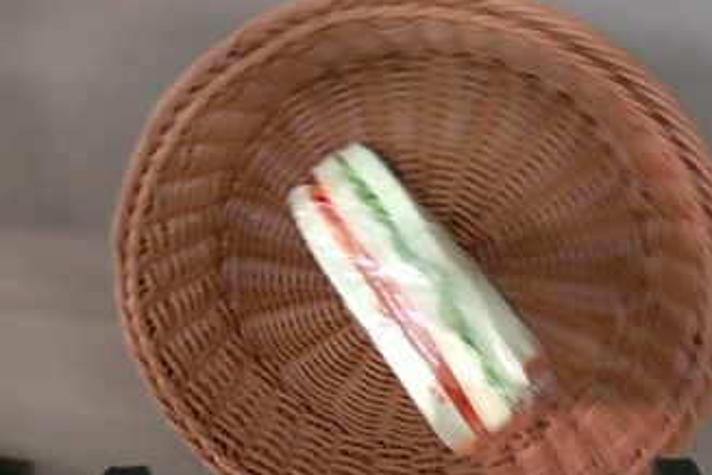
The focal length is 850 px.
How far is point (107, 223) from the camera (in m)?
0.46
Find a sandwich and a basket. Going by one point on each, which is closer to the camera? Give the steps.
Sandwich: pixel (412, 323), depth ≈ 35.5 cm
Basket: pixel (628, 175), depth ≈ 41.7 cm
Comparison: 35.5 < 41.7
Closer: sandwich
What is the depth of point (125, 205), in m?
0.40
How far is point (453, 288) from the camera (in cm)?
35.7
